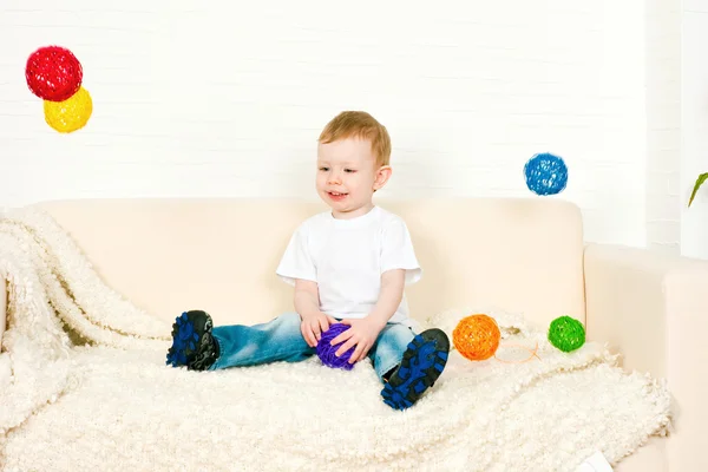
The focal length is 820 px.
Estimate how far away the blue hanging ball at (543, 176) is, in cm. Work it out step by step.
Opposite edges: (523, 174), (568, 174)
True span ≈ 10.3 cm
Span in the image = 568 − 523 = 45 px
Depth = focal length × true span / span in the image = 820 × 10.3 / 45 = 187.7 cm
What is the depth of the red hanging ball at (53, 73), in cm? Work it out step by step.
Opposite edges: (24, 73), (82, 73)
True span ≈ 10.9 cm
Span in the image = 82 − 24 = 58 px
Depth = focal length × true span / span in the image = 820 × 10.9 / 58 = 154.1 cm
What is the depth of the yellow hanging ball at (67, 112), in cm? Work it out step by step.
Opposite edges: (45, 121), (92, 102)
True span ≈ 9.8 cm
Span in the image = √((92 − 45)² + (121 − 102)²) = 51 px
Depth = focal length × true span / span in the image = 820 × 9.8 / 51 = 157.6 cm
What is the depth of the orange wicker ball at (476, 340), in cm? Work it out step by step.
Opposite edges: (452, 337), (500, 337)
True span ≈ 9.8 cm
Span in the image = 500 − 452 = 48 px
Depth = focal length × true span / span in the image = 820 × 9.8 / 48 = 167.4 cm
